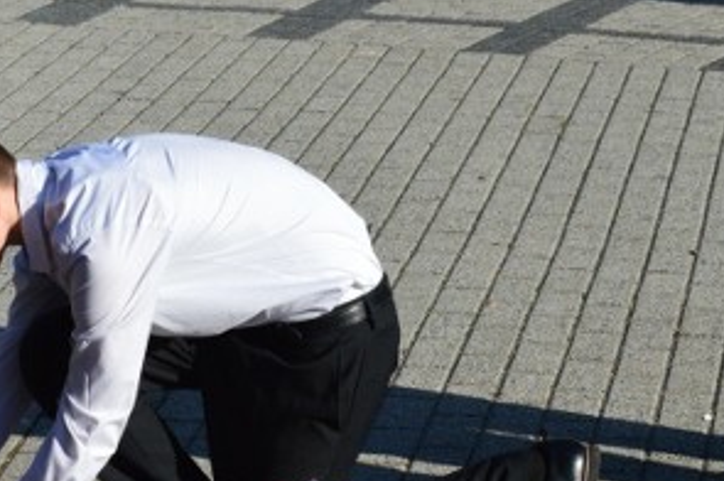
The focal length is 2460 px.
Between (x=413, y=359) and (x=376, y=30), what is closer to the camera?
(x=413, y=359)

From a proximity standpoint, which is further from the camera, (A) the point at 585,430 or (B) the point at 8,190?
(A) the point at 585,430

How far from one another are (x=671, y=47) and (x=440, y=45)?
884 millimetres

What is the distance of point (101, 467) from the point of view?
4.50 meters

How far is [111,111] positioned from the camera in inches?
337

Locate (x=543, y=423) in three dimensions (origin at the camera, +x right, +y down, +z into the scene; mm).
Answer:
(437, 441, 5959)

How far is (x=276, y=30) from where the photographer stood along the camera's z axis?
32.3ft

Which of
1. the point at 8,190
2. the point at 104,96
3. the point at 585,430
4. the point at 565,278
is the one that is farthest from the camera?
the point at 104,96

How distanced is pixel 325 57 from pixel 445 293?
2.71 metres

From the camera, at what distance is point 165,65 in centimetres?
925

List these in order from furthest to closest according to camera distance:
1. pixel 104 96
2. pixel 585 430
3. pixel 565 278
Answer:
pixel 104 96 → pixel 565 278 → pixel 585 430

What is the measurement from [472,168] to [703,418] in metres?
2.22

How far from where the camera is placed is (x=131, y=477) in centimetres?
489

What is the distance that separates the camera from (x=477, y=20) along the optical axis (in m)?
10.1

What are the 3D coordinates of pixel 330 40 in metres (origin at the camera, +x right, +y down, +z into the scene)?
(-0.13, -0.78, 9.71)

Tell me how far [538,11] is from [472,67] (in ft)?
3.31

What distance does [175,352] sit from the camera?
195 inches

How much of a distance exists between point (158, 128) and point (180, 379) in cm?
337

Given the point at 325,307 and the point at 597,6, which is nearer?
the point at 325,307

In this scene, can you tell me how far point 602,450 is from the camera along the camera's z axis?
5785 millimetres

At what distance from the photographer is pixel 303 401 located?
482cm

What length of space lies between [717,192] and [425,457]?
2312mm

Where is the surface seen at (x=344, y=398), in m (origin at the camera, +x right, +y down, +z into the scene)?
(-0.03, 0.31, 4.83)
